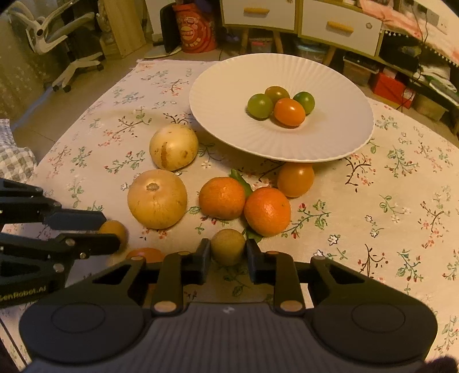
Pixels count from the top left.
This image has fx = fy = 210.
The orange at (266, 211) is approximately 3.6 cm in width.
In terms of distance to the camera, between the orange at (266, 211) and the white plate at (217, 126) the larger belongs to the white plate.
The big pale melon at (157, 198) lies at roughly 15.6 cm from the camera.
